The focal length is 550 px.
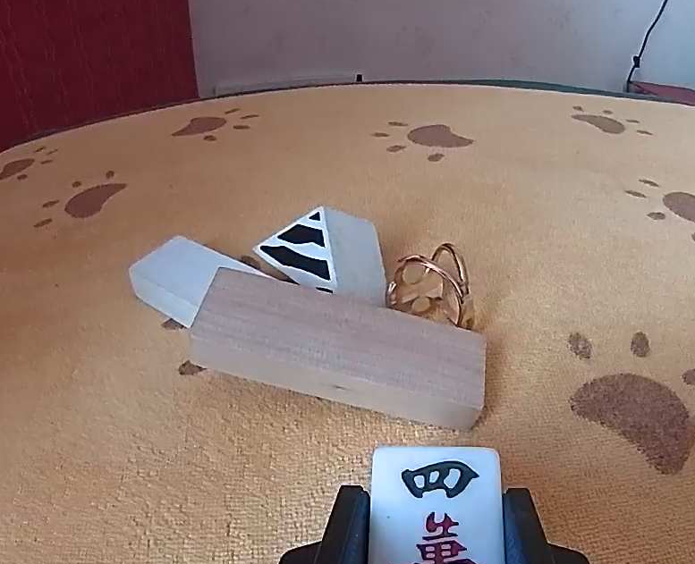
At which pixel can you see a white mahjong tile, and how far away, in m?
(436, 534), 0.103 m

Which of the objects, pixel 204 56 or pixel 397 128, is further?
pixel 204 56

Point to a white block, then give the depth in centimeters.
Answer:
(180, 280), 20.9 centimeters

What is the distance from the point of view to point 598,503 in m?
0.135

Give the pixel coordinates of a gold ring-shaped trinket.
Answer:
[431, 282]

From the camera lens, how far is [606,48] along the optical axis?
1390 mm

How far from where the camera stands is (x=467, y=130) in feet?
1.179

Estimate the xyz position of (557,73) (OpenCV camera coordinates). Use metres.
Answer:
(0.581, -0.624, 1.440)

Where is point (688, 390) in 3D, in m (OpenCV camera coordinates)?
(0.121, 0.036, 0.167)

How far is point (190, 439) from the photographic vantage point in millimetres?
164

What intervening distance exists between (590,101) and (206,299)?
40.6 centimetres

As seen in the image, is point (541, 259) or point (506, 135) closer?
point (541, 259)

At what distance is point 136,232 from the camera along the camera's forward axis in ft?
0.892

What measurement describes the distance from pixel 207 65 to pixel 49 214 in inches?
49.87

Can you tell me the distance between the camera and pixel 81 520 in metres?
0.140

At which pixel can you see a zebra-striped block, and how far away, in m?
(325, 250), 0.192 m

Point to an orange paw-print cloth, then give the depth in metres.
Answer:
[71,468], 0.156 metres

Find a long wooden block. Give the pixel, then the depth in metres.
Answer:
[339, 345], 0.160 metres

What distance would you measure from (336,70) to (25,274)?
134.3cm

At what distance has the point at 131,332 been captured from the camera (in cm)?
20.9

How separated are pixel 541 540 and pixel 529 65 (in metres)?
1.578

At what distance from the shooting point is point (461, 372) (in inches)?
6.32

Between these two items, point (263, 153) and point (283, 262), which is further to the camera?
point (263, 153)
